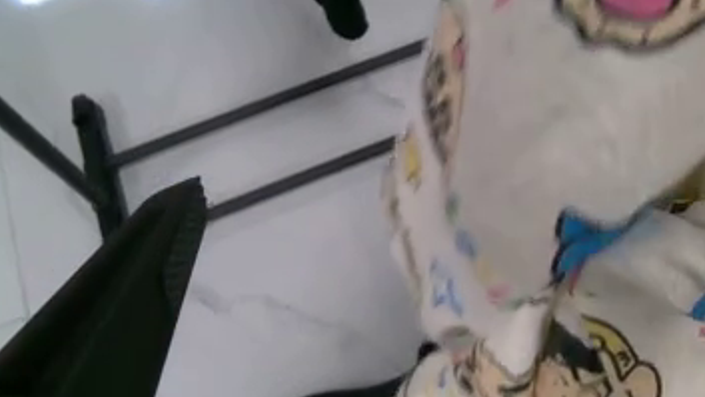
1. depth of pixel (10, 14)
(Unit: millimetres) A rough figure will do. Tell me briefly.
Roughly 1067 mm.
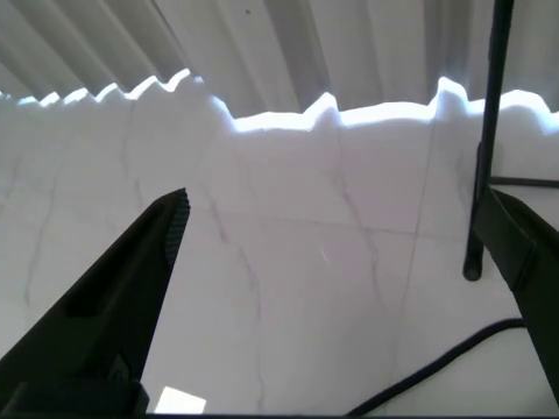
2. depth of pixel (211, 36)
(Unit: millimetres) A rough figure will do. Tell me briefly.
Roughly 1149 mm.
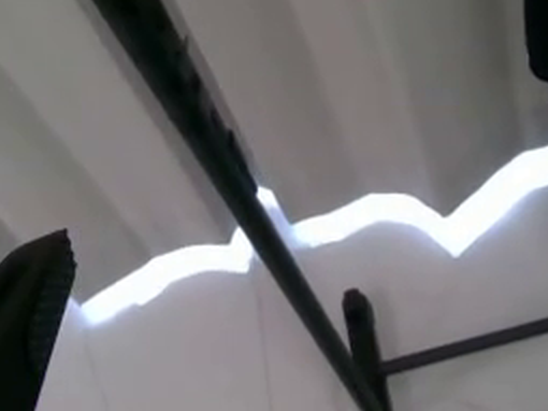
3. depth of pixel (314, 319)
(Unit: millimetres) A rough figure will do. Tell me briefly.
Roughly 640 mm.
